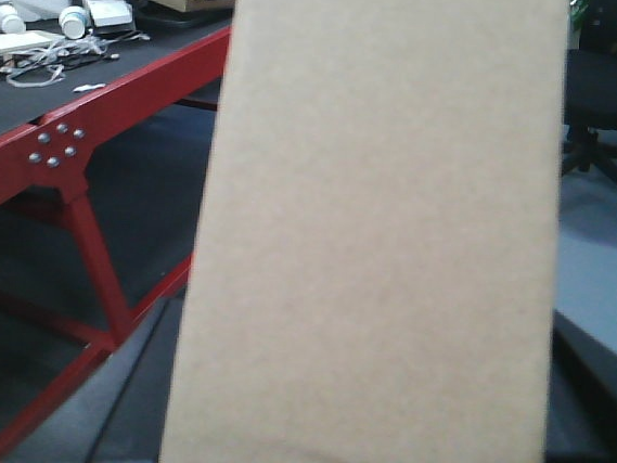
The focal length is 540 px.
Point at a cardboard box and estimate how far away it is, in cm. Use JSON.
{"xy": [393, 192], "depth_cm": 7.5}
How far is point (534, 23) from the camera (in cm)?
7.8
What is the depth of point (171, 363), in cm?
7.9
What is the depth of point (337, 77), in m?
0.077
